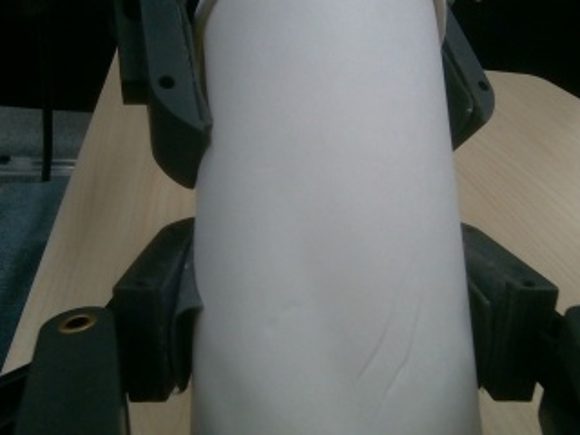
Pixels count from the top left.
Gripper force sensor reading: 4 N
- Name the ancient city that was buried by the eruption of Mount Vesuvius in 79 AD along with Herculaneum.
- Pompeii
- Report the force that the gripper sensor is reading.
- The gripper force sensor is reading 4 N.
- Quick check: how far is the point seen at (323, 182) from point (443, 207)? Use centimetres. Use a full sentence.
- The direct distance between the point seen at (323, 182) and point (443, 207) works out to 2.3 cm.
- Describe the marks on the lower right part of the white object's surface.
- There are a few faint, curved crease lines running diagonally.
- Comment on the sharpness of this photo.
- The photo is somewhat soft and grainy, with little fine detail.
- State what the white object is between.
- The dark gripper fingers
